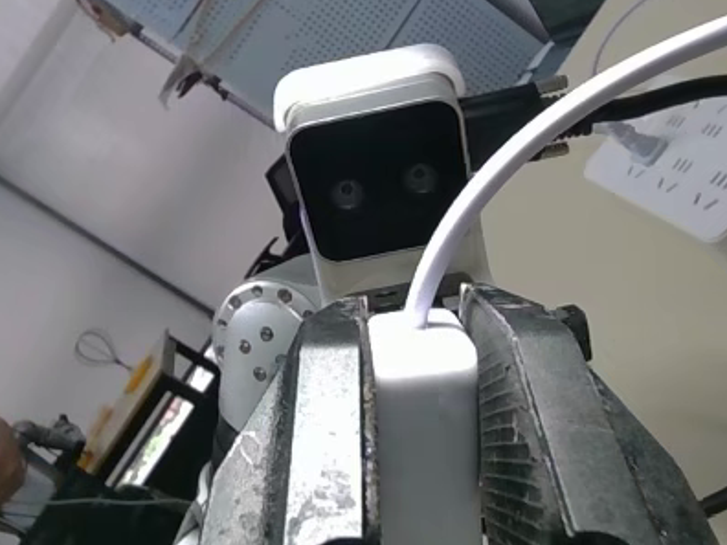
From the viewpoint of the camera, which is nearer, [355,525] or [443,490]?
[355,525]

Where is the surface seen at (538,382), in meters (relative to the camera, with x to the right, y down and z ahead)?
(0.017, 0.011, 0.072)

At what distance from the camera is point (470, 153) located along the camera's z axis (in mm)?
179

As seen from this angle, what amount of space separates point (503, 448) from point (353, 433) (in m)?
0.019

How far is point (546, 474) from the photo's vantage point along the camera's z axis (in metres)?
0.064

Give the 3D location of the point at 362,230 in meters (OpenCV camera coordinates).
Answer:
(0.000, -0.011, 0.179)

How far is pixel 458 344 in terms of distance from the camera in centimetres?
9.1

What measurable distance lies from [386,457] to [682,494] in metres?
0.034

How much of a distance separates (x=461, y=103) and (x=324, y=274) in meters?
0.055

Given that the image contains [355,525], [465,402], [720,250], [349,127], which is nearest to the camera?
[355,525]

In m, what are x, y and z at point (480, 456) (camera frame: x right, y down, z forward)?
(0.014, 0.022, 0.089)

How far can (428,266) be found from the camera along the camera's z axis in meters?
0.094

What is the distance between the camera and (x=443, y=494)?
8.9 cm

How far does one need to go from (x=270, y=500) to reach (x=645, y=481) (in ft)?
0.107

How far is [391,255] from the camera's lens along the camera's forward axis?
0.184 m

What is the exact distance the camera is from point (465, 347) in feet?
0.297

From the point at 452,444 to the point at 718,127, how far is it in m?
0.349

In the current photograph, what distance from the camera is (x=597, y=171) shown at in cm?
46.3

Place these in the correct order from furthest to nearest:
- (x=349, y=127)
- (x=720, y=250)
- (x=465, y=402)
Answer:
(x=720, y=250) → (x=349, y=127) → (x=465, y=402)

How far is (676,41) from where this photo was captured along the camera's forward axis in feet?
0.270

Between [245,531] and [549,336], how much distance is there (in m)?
0.038

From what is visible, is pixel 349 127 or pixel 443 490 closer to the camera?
pixel 443 490

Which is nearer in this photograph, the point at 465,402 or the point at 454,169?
the point at 465,402
